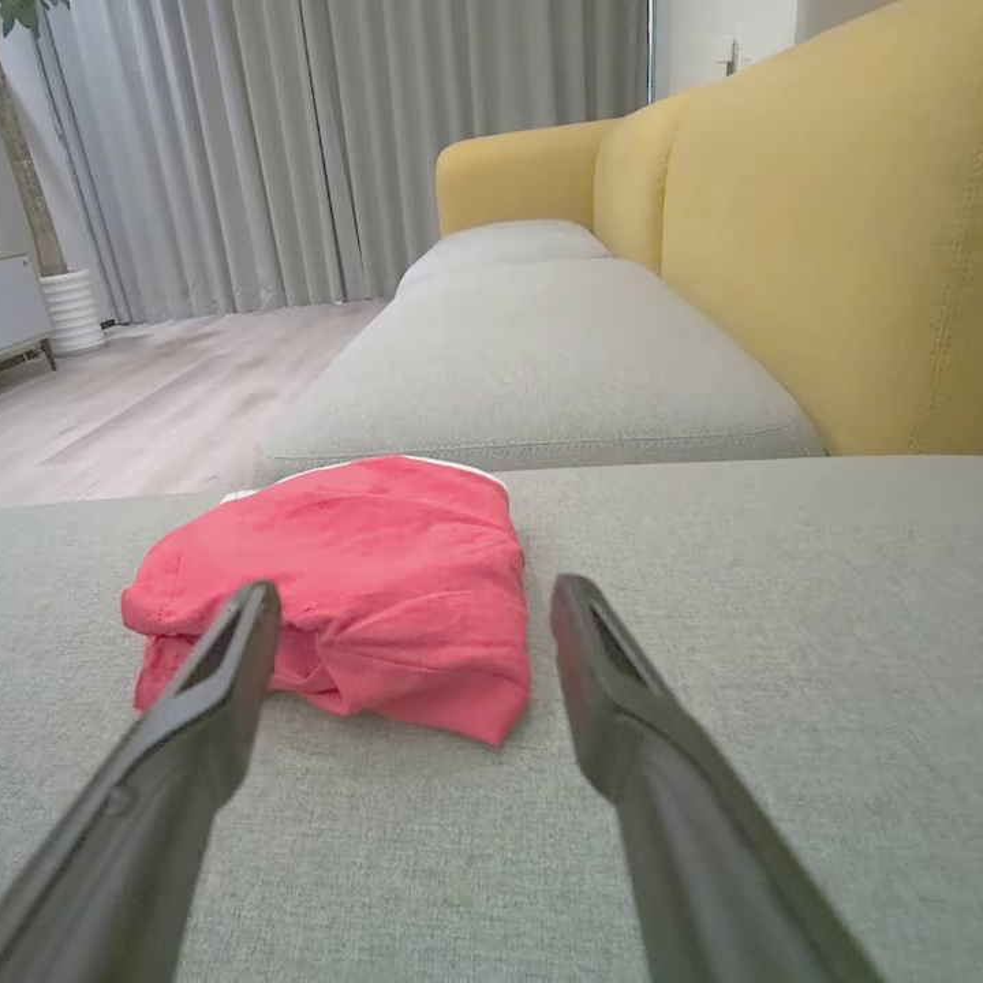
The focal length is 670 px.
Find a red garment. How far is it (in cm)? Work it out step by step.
Location: (378, 537)
Opposite edges: (141, 568), (524, 608)
Size in the image = √((524 - 141)² + (608 - 568)²) = 385 px
True size ≈ 16.4 cm
Depth = focal length × true size / size in the image = 670 × 16.4 / 385 = 28.5 cm
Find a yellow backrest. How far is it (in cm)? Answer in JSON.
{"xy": [972, 186], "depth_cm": 46.1}
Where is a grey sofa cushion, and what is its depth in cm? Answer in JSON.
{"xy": [548, 363], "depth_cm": 72.0}
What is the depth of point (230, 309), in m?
3.77
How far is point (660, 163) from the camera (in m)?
1.46
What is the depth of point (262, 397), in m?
2.12
